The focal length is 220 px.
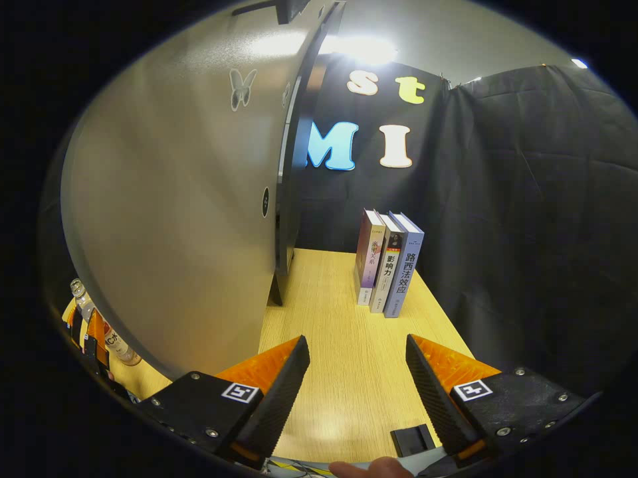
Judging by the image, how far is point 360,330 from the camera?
0.447 metres

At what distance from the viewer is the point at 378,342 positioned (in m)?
0.411

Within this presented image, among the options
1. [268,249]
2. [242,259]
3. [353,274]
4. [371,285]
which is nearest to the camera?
[242,259]

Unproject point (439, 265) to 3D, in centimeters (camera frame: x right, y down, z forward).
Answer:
(53.6, 13.4, 83.9)

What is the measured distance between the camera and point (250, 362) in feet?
0.335

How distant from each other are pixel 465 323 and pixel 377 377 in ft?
2.164

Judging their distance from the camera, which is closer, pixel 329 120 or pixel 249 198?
pixel 249 198

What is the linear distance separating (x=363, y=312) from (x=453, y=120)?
1090 millimetres

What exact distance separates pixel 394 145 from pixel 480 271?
763 millimetres

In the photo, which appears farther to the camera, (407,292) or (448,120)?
(448,120)

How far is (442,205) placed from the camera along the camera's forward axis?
2.713 feet

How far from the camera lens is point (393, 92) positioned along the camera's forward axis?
86.5cm

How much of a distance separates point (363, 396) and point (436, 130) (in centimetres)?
124.2

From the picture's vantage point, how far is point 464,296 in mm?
730

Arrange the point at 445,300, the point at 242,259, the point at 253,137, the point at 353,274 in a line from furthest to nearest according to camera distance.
1. the point at 445,300
2. the point at 353,274
3. the point at 242,259
4. the point at 253,137

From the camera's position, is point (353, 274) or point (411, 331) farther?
point (353, 274)

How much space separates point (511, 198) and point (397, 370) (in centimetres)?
78.8

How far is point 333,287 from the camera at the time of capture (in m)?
0.598

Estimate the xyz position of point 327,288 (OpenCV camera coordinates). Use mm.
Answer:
(21, 159, 591)

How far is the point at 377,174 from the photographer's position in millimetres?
899

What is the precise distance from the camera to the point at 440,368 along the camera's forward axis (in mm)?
78

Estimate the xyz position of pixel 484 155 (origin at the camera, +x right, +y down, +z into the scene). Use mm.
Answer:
(685, -422, 640)

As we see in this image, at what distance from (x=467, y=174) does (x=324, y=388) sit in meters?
0.996
